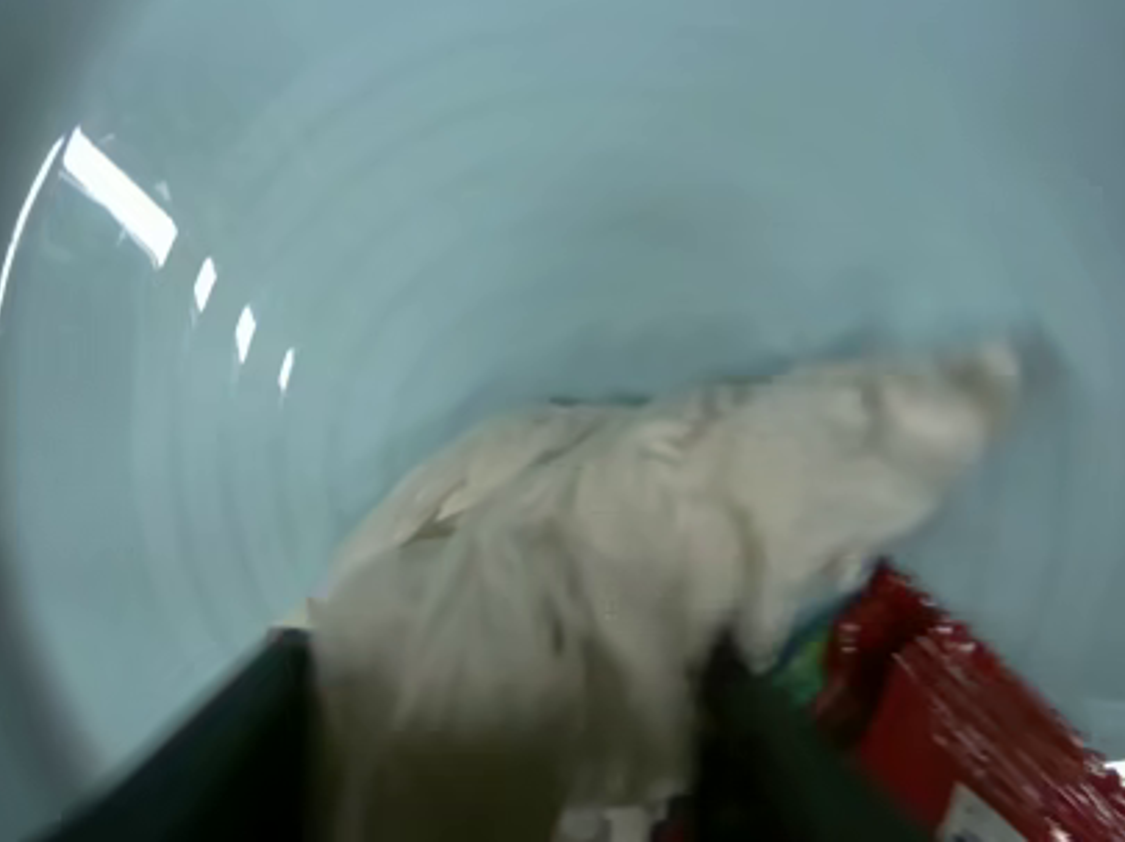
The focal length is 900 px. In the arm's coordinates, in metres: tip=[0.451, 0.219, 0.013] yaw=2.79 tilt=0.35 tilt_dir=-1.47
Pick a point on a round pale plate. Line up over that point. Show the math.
Round pale plate: pixel (329, 145)
Going straight down, the gripper lands at: (494, 670)
Error right in the picture ≈ -0.021 m
Error up in the picture ≈ 0.055 m
Picture right, in the arm's axes = (cos(yaw), sin(yaw)) = (cos(2.79), sin(2.79)) = (-0.939, 0.344)
Picture up, in the arm's axes = (-sin(yaw), cos(yaw)) = (-0.344, -0.939)
Move = error right × picture right + error up × picture up = -0.021 × (-0.939, 0.344) + 0.055 × (-0.344, -0.939) = (0.001, -0.059) m
Target = tip + move = (0.451, 0.219) + (0.001, -0.059) = (0.452, 0.160) m
Length of the move = √(0.001² + (-0.059)²) = 0.059 m
Lined up to begin with (within 0.02 m)? 0.059 ≥ 0.02, so no
